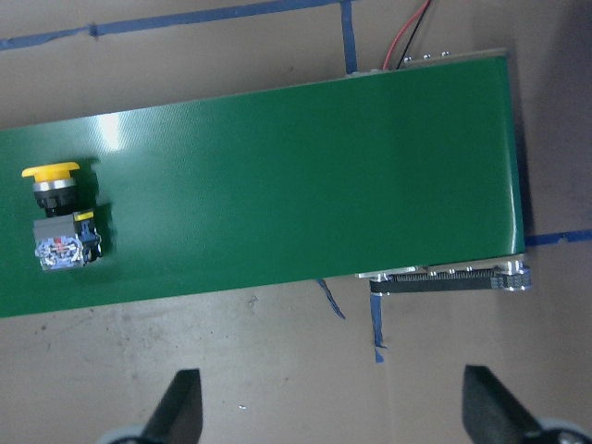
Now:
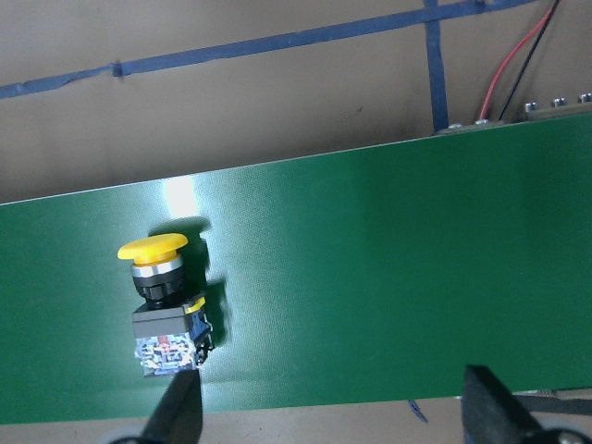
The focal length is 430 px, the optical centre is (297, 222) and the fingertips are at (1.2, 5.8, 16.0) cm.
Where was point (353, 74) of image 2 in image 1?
[286, 40]
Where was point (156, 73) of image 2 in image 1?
[126, 34]
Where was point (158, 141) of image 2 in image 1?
[126, 91]
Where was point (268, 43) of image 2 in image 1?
[219, 13]
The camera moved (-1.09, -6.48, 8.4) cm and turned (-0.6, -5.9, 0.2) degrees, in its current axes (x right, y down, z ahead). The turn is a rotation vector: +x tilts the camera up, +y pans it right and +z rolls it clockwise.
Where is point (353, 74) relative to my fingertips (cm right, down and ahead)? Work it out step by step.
Match in image 1: (286, 40)
Lens distortion: small
Corrected for the turn = (286, 40) rotated by (0.6, 5.9, -0.2) degrees = (330, 34)
Parallax in y = 34 - 74 = -40 px
Pixels from centre = 34 - 222 = -188 px
Depth = (focal length * move down - pixels from centre * move ahead) / parallax = (430 * (-6.48) - (-188) * 8.4) / (-40) = (-2786.4 - (-1579.2)) / (-40) = -1207.2 / (-40) = 30.2 cm
Right of the camera = (x - centre x) * depth / focal length = (353 - 297) * 30.2 / 430 = 3.9 cm
Down from the camera = (y - centre y) * depth / focal length = (74 - 222) * 30.2 / 430 = -10.4 cm
Offset = (right, down, depth) - fingertips = (3.9, -10.4, 30.2) - (1.2, 5.8, 16.0) = (2.7, -16.2, 14.2) cm
Between the fingers? no
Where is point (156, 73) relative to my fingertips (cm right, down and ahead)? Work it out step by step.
Match in image 1: (126, 34)
Lens distortion: small
Corrected for the turn = (126, 34) rotated by (0.6, 5.9, -0.2) degrees = (174, 36)
Parallax in y = 36 - 73 = -37 px
Pixels from centre = 36 - 222 = -186 px
Depth = (focal length * move down - pixels from centre * move ahead) / parallax = (430 * (-6.48) - (-186) * 8.4) / (-37) = (-2786.4 - (-1562.4)) / (-37) = -1224 / (-37) = 33.1 cm
Right of the camera = (x - centre x) * depth / focal length = (156 - 297) * 33.1 / 430 = -10.9 cm
Down from the camera = (y - centre y) * depth / focal length = (73 - 222) * 33.1 / 430 = -11.5 cm
Offset = (right, down, depth) - fingertips = (-10.9, -11.5, 33.1) - (1.2, 5.8, 16.0) = (-12.1, -17.3, 17.1) cm
Between the fingers? no
